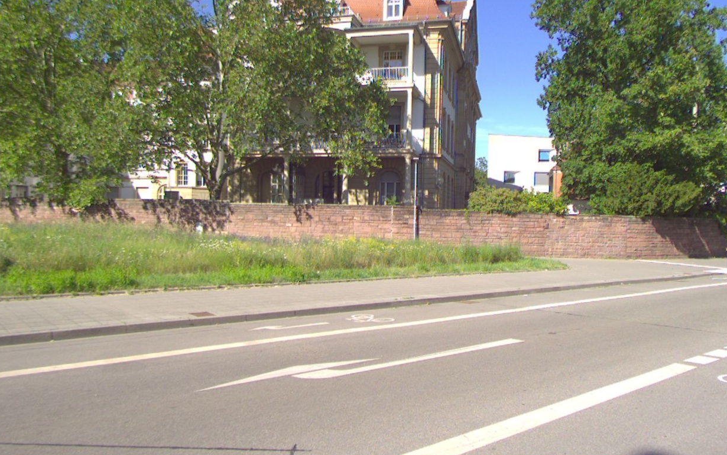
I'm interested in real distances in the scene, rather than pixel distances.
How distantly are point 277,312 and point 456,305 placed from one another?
13.3 ft

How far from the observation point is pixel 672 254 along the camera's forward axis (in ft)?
110

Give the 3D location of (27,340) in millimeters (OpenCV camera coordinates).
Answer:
(-4472, 1449, 7745)

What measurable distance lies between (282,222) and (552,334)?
77.9 feet

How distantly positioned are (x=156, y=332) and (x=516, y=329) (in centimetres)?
549

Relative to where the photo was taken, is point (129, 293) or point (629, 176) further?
point (629, 176)

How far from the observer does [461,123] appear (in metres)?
53.0

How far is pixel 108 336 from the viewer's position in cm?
823

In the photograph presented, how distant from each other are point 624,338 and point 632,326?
4.17 ft

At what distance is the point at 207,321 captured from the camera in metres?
9.45

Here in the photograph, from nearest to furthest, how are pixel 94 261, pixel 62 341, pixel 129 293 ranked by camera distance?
1. pixel 62 341
2. pixel 129 293
3. pixel 94 261

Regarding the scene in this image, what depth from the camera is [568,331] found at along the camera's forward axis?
914cm

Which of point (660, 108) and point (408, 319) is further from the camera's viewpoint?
point (660, 108)

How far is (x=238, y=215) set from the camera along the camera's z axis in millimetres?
32052

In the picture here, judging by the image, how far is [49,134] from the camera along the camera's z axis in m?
33.4

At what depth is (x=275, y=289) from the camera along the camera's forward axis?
12719mm

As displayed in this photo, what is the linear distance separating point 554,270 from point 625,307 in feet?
26.7

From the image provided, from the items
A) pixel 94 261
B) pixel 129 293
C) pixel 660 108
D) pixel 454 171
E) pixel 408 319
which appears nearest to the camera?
pixel 408 319

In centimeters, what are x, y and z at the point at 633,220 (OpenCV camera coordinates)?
(1467, -37, 3205)

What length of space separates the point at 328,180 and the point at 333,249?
30.6 meters

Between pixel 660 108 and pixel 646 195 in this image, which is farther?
pixel 660 108

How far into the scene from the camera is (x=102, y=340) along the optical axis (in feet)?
25.9

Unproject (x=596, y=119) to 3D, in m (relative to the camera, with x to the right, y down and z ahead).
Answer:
(15.58, -6.91, 39.44)
